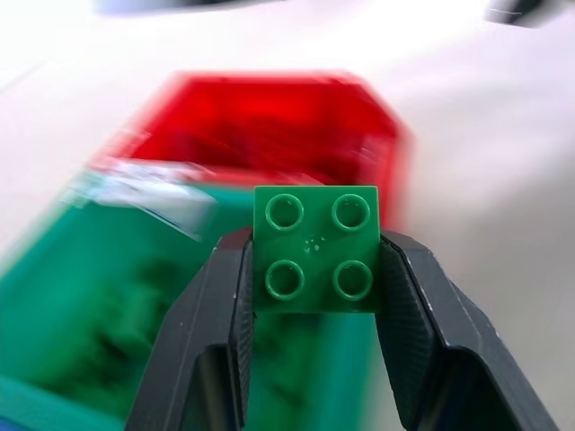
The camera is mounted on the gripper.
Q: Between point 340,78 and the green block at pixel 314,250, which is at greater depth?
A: Point 340,78
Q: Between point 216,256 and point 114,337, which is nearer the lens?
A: Point 216,256
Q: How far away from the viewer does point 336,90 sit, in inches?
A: About 9.6in
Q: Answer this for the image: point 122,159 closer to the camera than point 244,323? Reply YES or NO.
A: NO
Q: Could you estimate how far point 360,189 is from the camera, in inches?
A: About 3.4in
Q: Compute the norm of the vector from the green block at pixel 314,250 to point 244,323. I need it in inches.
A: About 1.1in
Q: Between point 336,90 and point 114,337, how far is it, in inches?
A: About 8.0in
